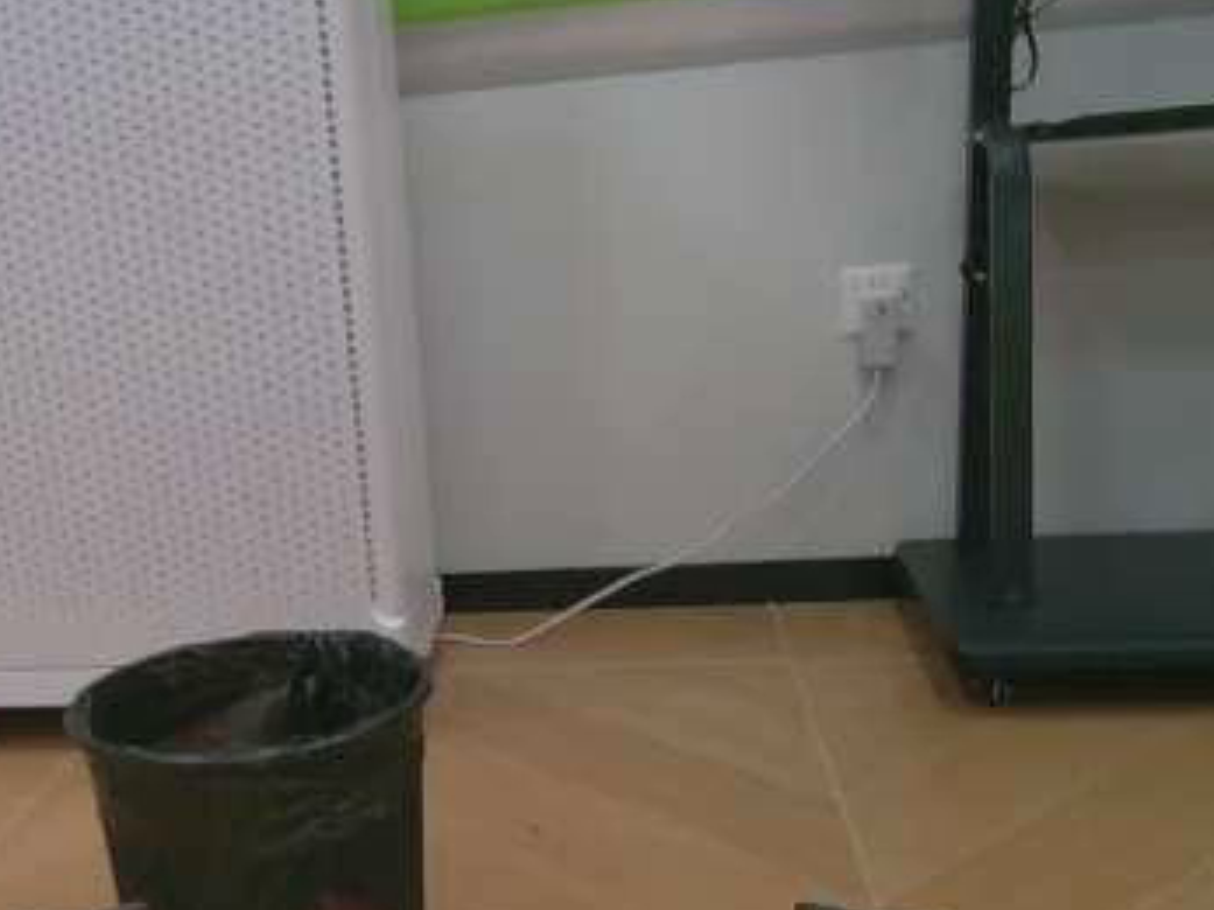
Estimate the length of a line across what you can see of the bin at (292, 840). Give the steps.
Actual span ~ 19.6 cm
Edges: (106, 840), (421, 840)
Span in the image = 421 - 106 = 315 px
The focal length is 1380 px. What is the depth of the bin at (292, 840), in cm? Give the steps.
Depth = focal length * actual span / span in the image = 1380 * 19.6 / 315 = 85.9 cm
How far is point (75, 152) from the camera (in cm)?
133.9
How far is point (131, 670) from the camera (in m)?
0.95
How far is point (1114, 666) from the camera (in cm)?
137.2
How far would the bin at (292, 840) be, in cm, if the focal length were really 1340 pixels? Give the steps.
Depth = focal length * actual span / span in the image = 1340 * 19.6 / 315 = 83.4 cm
